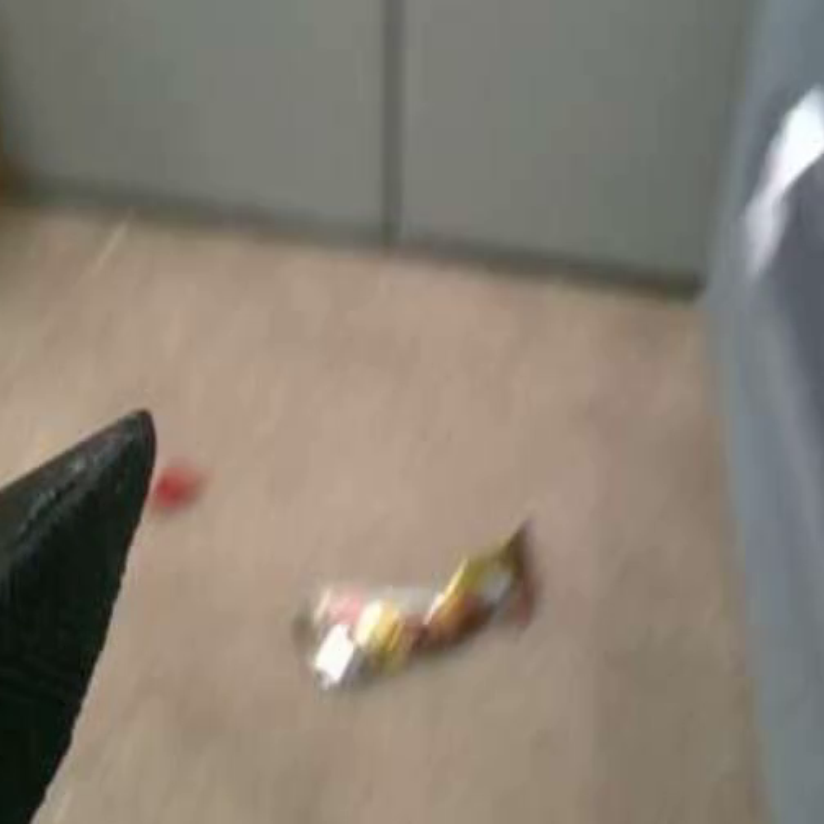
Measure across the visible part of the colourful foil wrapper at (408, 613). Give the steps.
Physical size ≈ 21.6 cm
Edge pixels: (303, 645), (533, 576)
Size in the image = √((533 − 303)² + (645 − 576)²) = 240 px
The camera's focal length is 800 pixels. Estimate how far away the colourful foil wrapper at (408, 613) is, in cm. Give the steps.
Distance = focal length × physical size / size in the image = 800 × 21.6 / 240 = 72.0 cm
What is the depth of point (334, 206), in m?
1.150
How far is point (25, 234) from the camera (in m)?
1.122
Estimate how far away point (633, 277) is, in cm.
113.1
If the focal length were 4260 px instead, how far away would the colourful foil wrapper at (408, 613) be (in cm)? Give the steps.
Distance = focal length × physical size / size in the image = 4260 × 21.6 / 240 = 383.4 cm
